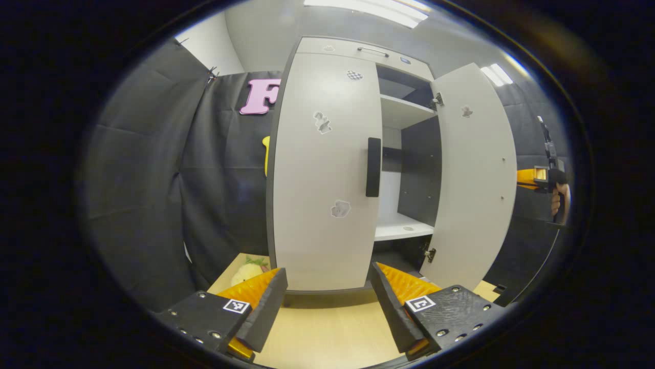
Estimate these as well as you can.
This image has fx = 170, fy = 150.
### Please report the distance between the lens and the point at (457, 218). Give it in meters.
0.352 metres

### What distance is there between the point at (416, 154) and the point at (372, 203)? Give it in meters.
0.380 metres

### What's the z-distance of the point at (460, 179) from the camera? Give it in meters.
0.348 metres

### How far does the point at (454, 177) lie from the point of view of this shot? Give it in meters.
0.375 metres

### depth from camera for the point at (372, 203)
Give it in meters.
0.380 metres

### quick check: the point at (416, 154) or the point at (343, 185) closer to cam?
the point at (343, 185)

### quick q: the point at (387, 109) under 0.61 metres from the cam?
yes

